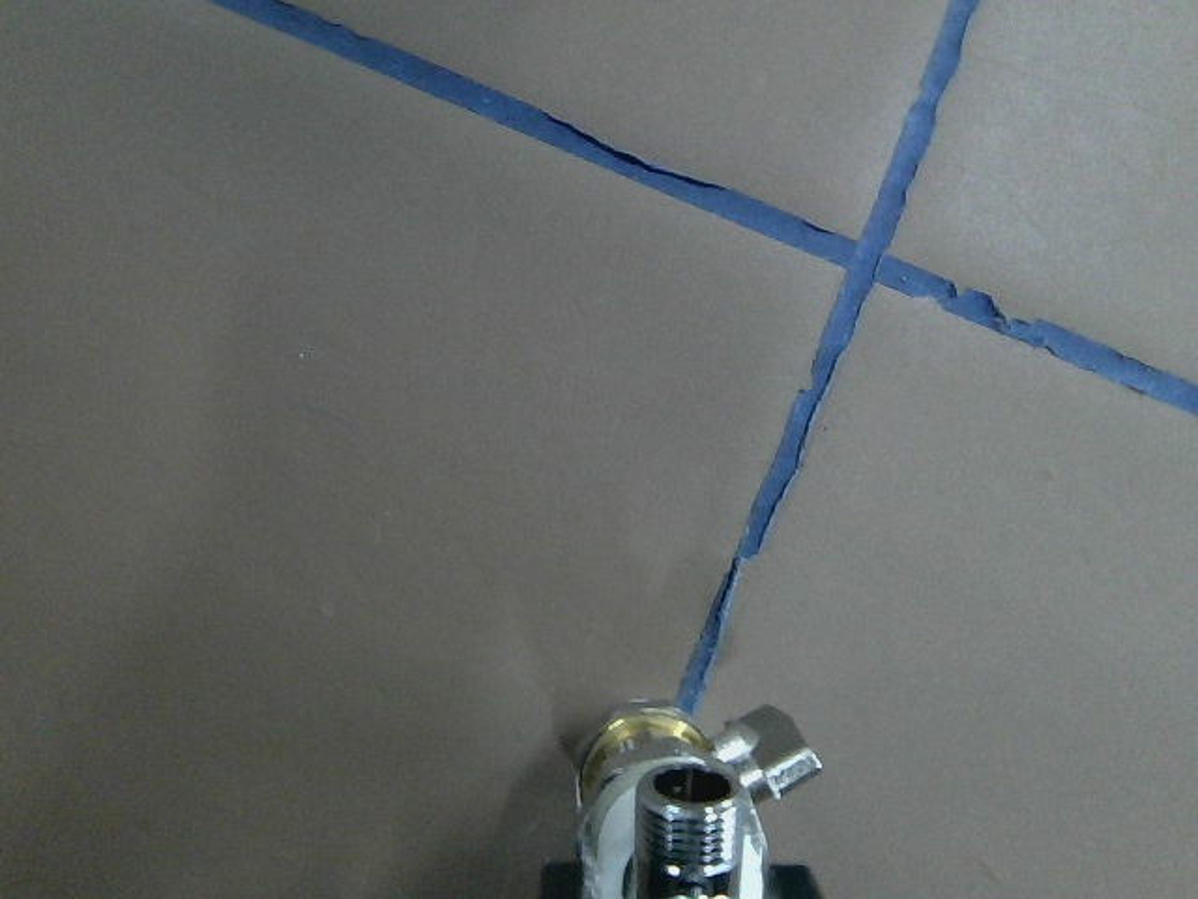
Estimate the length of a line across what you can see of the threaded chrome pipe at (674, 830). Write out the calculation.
Real size ≈ 2.1 cm
Endpoints: (637, 830), (740, 830)
Apparent size = 740 - 637 = 103 px
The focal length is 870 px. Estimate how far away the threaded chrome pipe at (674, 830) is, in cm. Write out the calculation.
Distance = focal length * real size / apparent size = 870 * 2.1 / 103 = 17.7 cm
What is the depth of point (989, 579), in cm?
27.7
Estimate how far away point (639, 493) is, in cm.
27.6
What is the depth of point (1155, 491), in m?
0.281
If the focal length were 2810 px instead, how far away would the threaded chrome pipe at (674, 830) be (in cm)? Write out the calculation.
Distance = focal length * real size / apparent size = 2810 * 2.1 / 103 = 57.3 cm
